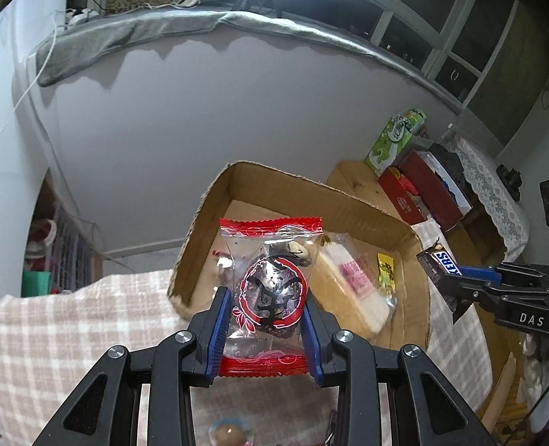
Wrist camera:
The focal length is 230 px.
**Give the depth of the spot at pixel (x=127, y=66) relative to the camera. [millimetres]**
315 mm

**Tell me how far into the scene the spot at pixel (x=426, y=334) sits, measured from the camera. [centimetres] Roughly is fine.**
18 cm

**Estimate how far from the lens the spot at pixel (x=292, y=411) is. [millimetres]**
168 mm

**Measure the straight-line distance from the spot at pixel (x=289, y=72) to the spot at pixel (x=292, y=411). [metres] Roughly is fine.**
0.63 m

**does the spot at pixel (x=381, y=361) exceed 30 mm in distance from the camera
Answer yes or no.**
Yes

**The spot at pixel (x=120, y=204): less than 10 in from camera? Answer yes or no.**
No

